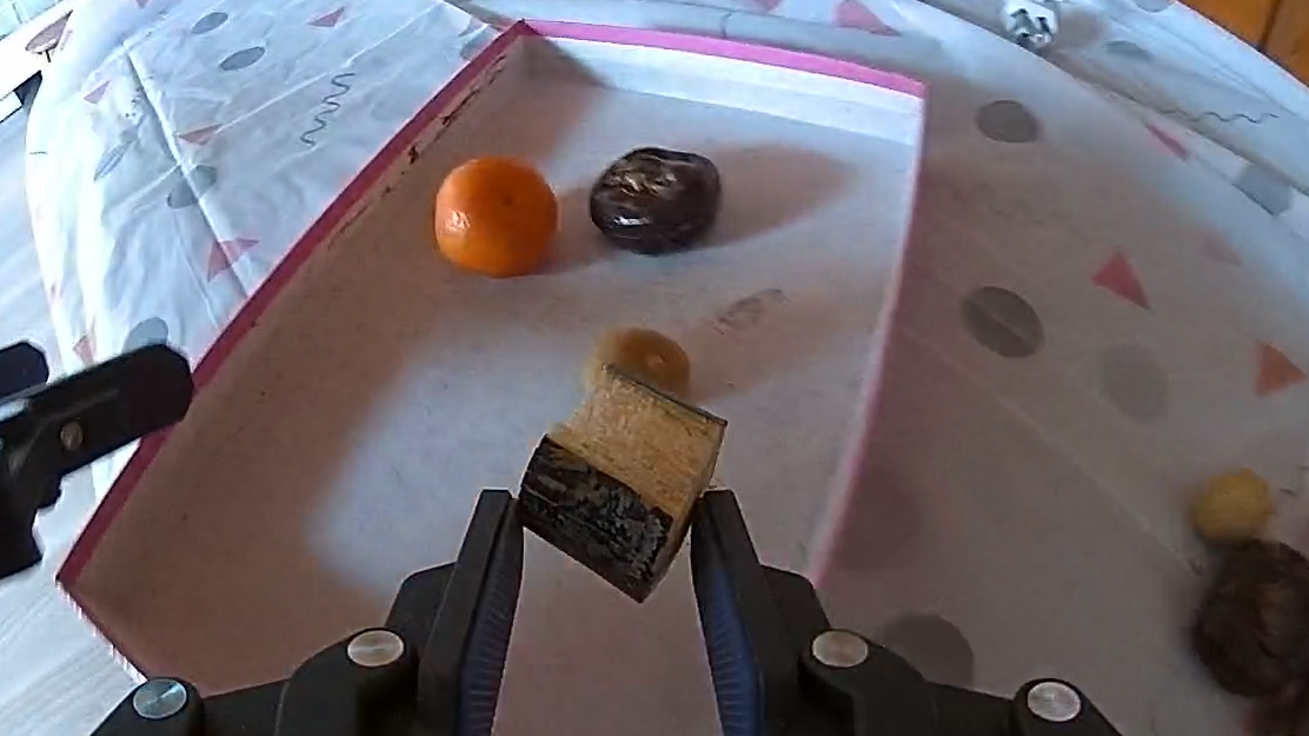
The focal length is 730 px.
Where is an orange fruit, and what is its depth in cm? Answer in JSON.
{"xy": [492, 205], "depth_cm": 22.6}
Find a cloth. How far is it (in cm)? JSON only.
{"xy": [1173, 274], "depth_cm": 22.3}
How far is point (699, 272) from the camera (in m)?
0.241
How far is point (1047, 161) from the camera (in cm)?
26.3
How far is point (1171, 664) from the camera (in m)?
0.141
